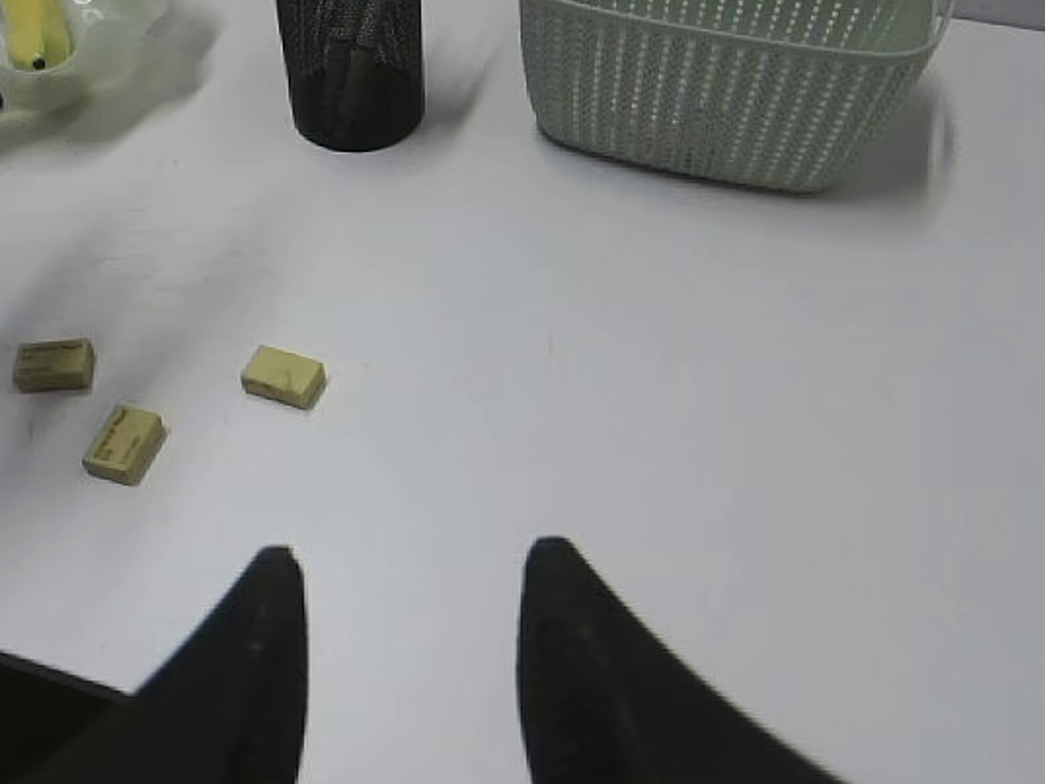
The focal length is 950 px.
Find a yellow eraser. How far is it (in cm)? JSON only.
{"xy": [279, 377], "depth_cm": 42.0}
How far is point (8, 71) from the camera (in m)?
0.501
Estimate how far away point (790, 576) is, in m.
0.366
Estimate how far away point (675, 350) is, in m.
0.438
